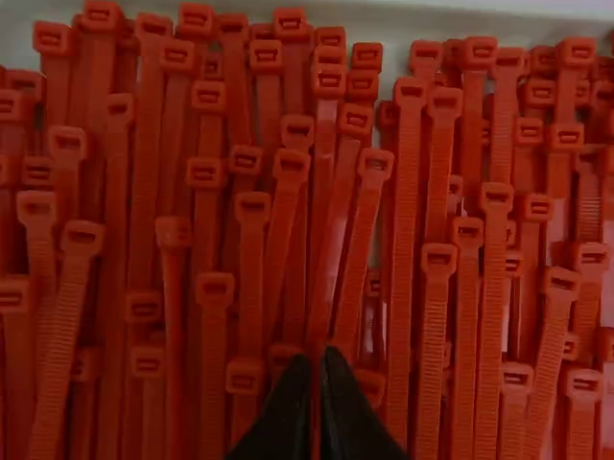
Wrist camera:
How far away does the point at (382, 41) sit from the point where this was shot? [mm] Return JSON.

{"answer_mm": 112}

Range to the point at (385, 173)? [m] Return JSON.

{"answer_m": 0.103}

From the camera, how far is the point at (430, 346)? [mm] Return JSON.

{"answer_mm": 101}

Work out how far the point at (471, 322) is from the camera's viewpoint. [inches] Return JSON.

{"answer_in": 4.0}

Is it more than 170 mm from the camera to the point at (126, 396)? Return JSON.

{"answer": false}

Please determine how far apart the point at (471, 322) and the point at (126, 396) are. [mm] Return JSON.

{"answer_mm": 94}

